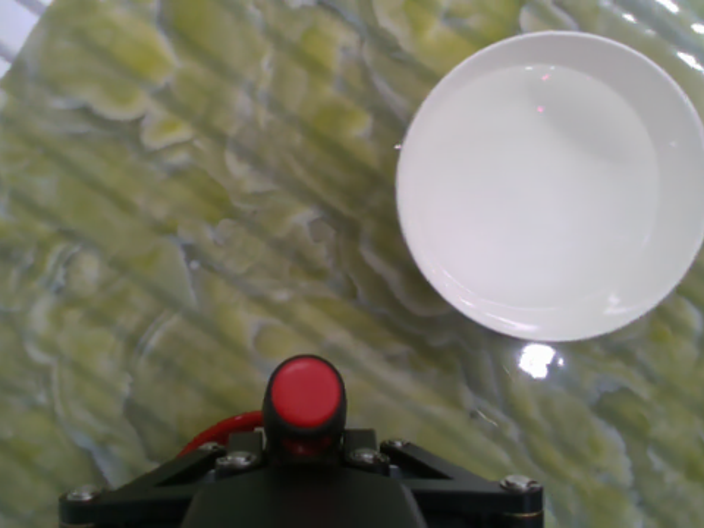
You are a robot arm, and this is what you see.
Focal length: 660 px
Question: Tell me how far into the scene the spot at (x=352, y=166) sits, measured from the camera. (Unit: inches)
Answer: 18.6 inches.

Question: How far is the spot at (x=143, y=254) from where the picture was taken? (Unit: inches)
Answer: 18.6 inches.

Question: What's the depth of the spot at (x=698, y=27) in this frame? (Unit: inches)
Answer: 18.6 inches.

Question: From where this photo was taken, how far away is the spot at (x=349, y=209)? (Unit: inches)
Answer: 18.7 inches.

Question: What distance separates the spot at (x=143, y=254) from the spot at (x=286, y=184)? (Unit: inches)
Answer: 4.6 inches.

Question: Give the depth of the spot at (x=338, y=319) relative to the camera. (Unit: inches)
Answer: 18.9 inches.

